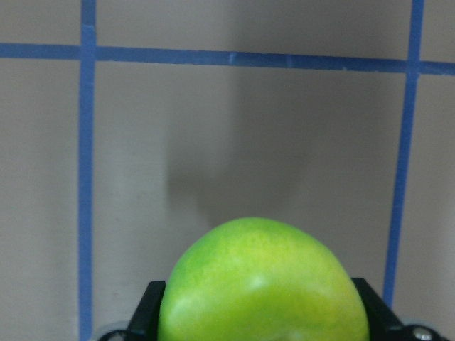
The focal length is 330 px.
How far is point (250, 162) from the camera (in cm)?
24.6
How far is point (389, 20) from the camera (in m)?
0.246
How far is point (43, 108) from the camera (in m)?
0.225
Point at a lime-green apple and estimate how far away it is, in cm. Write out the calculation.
Position in the image: (257, 280)
Edges: (168, 279), (350, 279)
Span in the image = 350 − 168 = 182 px
True span ≈ 7.6 cm
Distance = focal length × true span ÷ span in the image = 330 × 7.6 ÷ 182 = 13.8 cm
